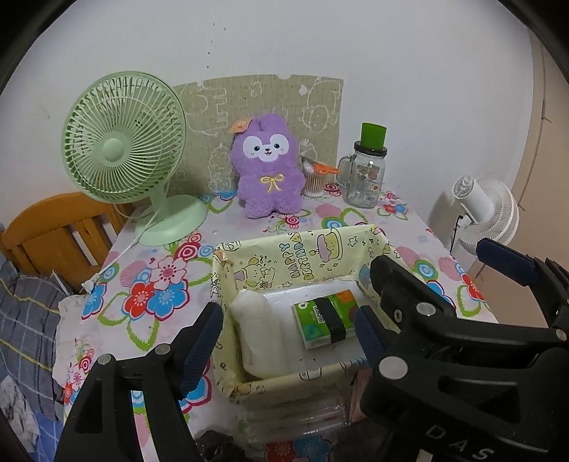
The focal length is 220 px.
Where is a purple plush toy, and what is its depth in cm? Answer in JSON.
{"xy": [263, 154], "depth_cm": 39.0}
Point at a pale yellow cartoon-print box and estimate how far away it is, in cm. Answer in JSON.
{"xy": [307, 257], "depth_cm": 25.9}
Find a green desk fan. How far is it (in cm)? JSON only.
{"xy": [123, 140], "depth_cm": 20.3}
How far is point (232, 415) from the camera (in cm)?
17.6
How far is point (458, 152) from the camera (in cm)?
54.5
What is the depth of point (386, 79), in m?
0.384
